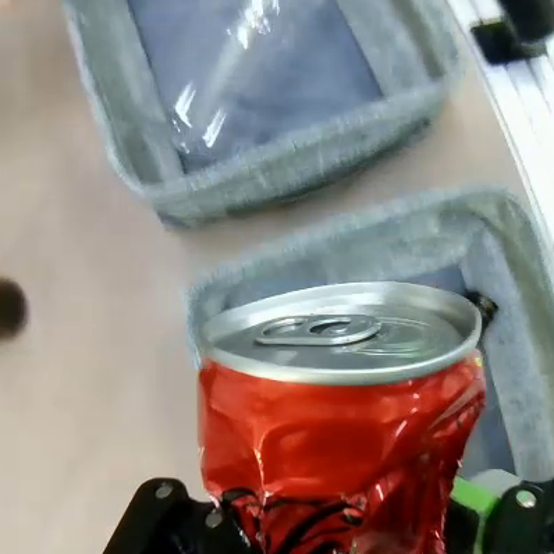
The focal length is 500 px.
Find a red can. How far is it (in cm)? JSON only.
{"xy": [343, 391], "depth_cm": 9.7}
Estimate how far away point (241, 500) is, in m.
0.103
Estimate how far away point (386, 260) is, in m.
0.349
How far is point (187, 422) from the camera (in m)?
0.381
